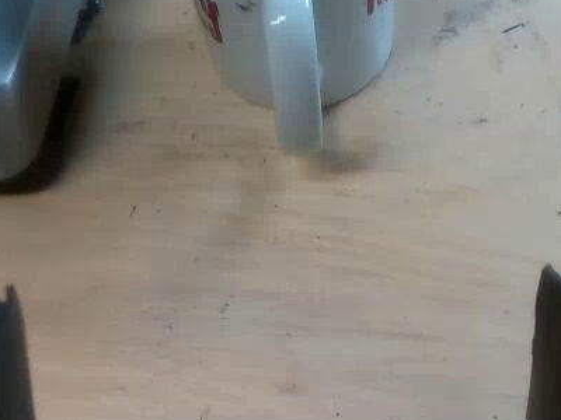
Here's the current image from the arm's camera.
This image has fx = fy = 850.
**Question:** The spot at (146, 114) is how far from the camera (cm)? Format: JSON
**Answer:** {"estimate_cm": 35.9}

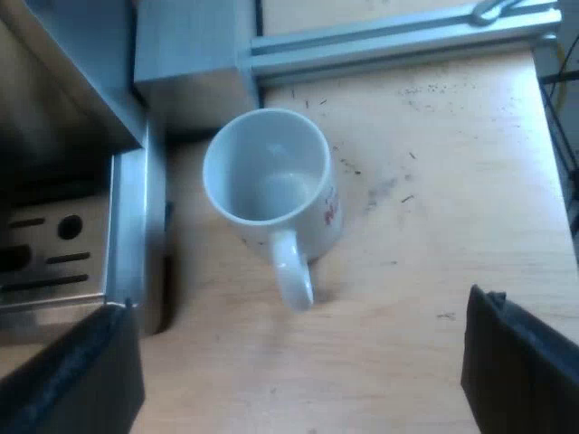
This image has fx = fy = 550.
**Question:** The spot at (43, 250) is how far from the camera (cm)? Format: JSON
**Answer:** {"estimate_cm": 39.0}

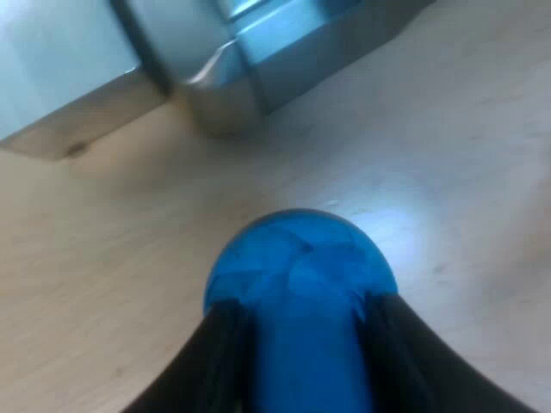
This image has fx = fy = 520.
**Question:** The spot at (48, 33) is how far from the camera (cm)? Format: JSON
**Answer:** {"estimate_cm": 15.8}

